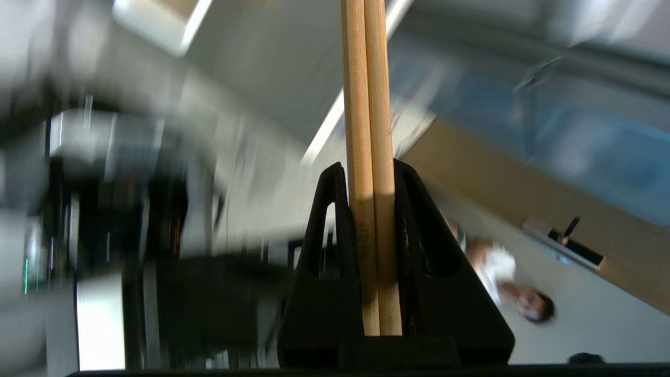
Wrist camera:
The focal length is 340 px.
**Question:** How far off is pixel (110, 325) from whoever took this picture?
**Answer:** 45.4 cm

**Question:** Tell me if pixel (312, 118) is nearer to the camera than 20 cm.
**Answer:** no

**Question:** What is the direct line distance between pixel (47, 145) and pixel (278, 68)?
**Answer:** 56.2 cm

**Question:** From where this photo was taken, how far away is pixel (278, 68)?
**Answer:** 34.2 cm

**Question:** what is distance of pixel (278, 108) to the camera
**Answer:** 33.7 cm

